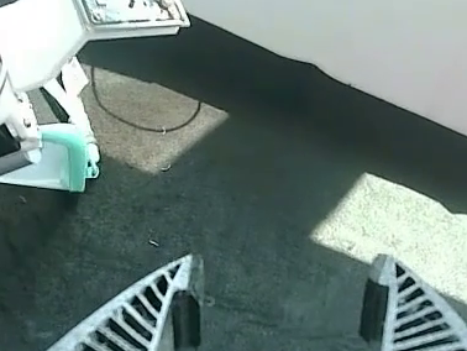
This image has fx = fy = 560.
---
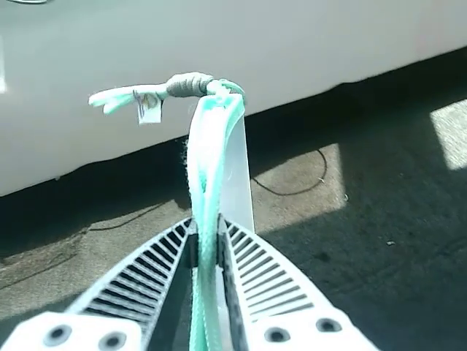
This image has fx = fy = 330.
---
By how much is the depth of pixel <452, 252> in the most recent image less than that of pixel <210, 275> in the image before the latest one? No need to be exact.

71 mm.

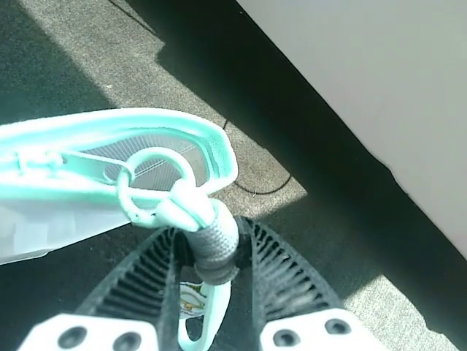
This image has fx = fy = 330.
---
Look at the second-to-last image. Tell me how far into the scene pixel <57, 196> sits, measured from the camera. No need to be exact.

Roughly 521 mm.

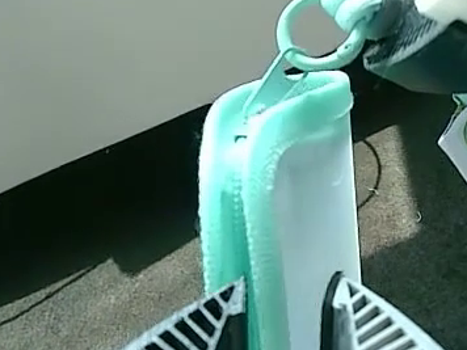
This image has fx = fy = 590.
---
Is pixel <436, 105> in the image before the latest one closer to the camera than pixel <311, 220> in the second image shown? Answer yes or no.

Yes.

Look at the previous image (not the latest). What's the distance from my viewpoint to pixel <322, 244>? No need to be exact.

Roughly 388 mm.

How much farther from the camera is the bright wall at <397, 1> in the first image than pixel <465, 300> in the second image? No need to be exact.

213 mm.

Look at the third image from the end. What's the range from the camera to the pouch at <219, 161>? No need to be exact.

Roughly 140 mm.

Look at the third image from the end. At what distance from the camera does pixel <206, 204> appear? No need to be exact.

Roughly 134 mm.

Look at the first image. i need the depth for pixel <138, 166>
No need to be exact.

Roughly 438 mm.

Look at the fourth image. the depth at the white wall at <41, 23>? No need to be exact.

Roughly 384 mm.

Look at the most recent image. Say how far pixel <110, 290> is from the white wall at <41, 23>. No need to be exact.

Roughly 190 mm.

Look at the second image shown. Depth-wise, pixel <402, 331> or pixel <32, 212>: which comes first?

Pixel <402, 331>.

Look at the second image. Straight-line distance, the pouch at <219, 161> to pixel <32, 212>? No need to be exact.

Roughly 489 mm.

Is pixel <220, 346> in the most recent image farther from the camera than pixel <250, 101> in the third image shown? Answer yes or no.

No.

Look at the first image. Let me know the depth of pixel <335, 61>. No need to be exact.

Roughly 577 mm.

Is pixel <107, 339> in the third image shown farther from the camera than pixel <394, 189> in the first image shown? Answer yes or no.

No.

